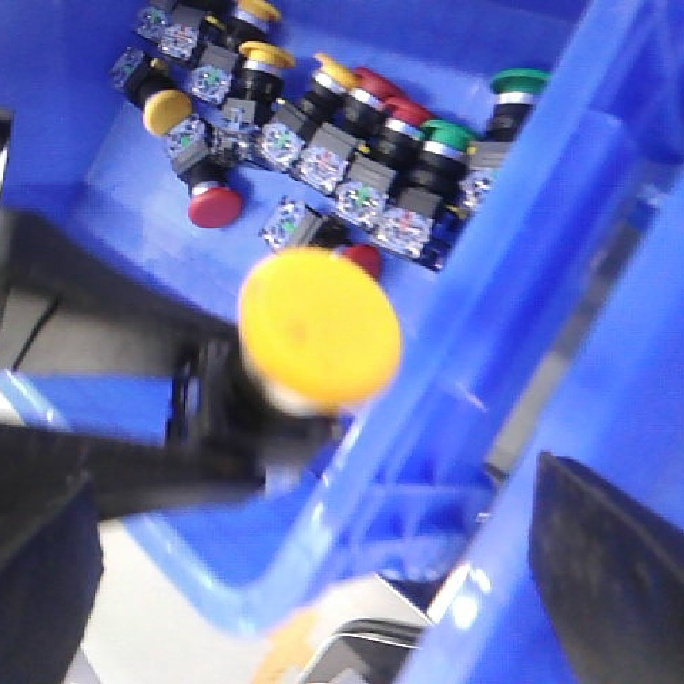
depth check: moving the crate at pixel column 644, row 70 to the red button at pixel column 217, row 207, does it go closer to the camera or farther from it?

Farther

Determine whether the green button at pixel column 530, row 81 must be displaced right or left in the image frame to align with the gripper.

Left

which way does the crate at pixel column 644, row 70 need to move to get to the red button at pixel column 217, row 207? left or right?

Left

Which way, left or right, should the yellow button at pixel column 319, row 327 be dragged across the image to reach the green button at pixel column 530, row 81?

Right

i need to know: does the yellow button at pixel column 319, row 327 go farther from the camera or closer to the camera when it's moved to the green button at pixel column 530, row 81?

Farther

As the frame is displayed, does the green button at pixel column 530, row 81 sit down or up from the red button at pixel column 217, row 207?

Up

If the gripper has to reach the crate at pixel column 644, row 70, which way should it move vertically in the image, up or down?

Up

